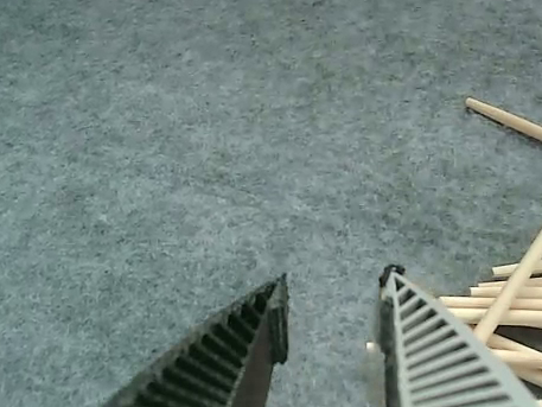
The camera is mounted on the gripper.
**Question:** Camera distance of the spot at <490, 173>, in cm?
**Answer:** Estimated at 23.3cm.

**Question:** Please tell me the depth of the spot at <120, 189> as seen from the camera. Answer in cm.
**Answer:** It's roughly 23.8cm from the lens.

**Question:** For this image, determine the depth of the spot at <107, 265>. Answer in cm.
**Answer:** Approximately 22.0cm.

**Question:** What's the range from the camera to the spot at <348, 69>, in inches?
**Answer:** Roughly 10.6in from the viewpoint.

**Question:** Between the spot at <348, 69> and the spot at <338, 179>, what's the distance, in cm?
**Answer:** The distance is about 6.5cm.

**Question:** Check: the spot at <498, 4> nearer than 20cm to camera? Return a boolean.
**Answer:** False

